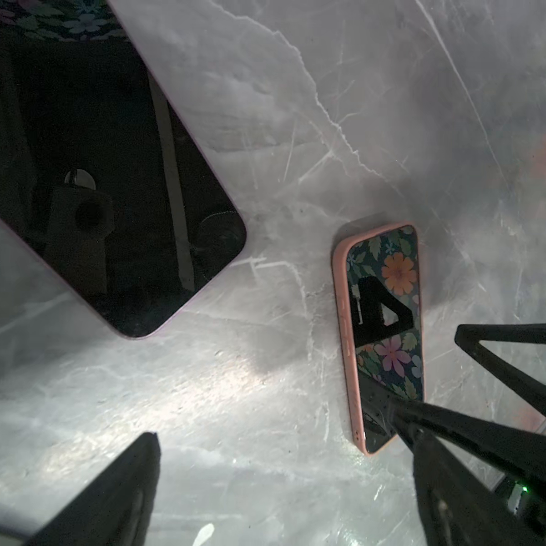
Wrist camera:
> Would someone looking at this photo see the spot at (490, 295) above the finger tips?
Yes
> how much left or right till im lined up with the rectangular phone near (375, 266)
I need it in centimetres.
Right by 6.0 cm
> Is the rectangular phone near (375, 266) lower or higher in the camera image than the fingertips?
Higher
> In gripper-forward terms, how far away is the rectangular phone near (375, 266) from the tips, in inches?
4.8 in
